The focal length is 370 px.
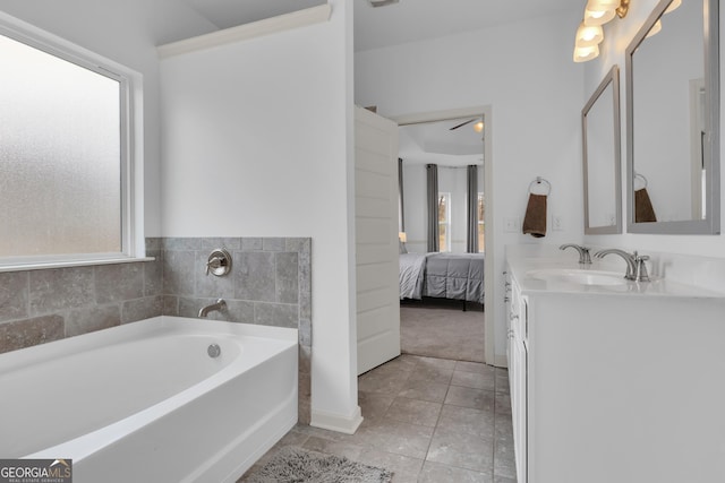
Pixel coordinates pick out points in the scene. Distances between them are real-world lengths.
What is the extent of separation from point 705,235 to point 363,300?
200 centimetres

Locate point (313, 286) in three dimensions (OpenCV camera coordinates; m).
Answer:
(-0.28, 0.26, 2.09)

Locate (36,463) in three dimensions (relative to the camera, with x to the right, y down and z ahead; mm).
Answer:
(-902, 615, 1017)

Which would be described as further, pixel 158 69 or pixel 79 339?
pixel 158 69

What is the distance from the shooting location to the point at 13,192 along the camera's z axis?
5.88ft

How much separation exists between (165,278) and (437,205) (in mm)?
6219

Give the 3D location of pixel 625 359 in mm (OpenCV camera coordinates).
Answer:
(803, 359, 1119)

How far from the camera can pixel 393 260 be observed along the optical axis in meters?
3.13

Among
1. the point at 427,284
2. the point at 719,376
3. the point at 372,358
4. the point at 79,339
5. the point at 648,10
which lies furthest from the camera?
the point at 427,284

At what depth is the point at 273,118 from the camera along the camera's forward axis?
216cm

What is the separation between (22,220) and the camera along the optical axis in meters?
1.83

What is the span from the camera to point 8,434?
1.51 meters

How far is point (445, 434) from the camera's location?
6.31 ft

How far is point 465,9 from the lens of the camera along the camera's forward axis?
2730 millimetres

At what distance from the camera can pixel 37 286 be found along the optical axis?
1795mm

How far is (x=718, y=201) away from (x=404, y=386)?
1970 mm

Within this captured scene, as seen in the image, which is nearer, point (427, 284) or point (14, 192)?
point (14, 192)

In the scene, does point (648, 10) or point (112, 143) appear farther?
point (112, 143)

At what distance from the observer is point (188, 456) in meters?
1.37

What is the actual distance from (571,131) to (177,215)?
2884mm

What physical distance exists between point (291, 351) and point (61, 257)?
135 cm

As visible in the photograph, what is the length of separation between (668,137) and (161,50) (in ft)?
9.35

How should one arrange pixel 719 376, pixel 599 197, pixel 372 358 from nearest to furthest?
pixel 719 376, pixel 599 197, pixel 372 358
